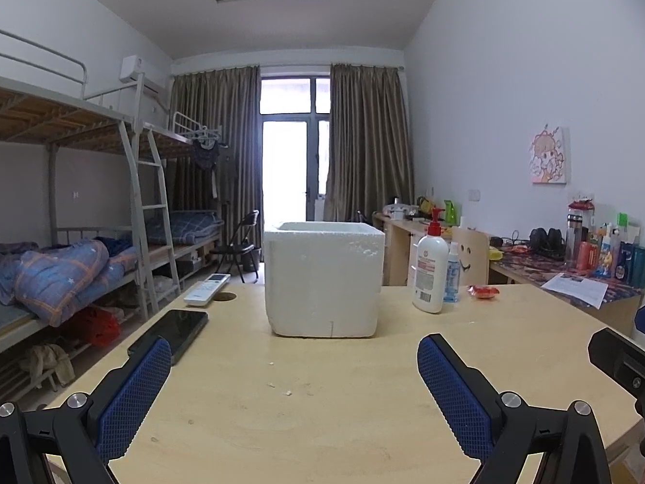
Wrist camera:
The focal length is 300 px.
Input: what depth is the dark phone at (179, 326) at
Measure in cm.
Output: The depth of the dark phone at (179, 326) is 42.3 centimetres.
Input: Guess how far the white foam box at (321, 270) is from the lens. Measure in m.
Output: The white foam box at (321, 270) has a depth from the camera of 0.408 metres.
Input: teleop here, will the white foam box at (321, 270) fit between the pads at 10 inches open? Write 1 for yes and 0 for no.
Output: 1
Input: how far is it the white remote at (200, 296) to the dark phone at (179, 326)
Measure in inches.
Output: The segment joining the white remote at (200, 296) and the dark phone at (179, 326) has a length of 5.0 inches.
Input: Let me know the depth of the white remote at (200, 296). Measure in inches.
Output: Seen from the camera, the white remote at (200, 296) lies at a depth of 21.5 inches.
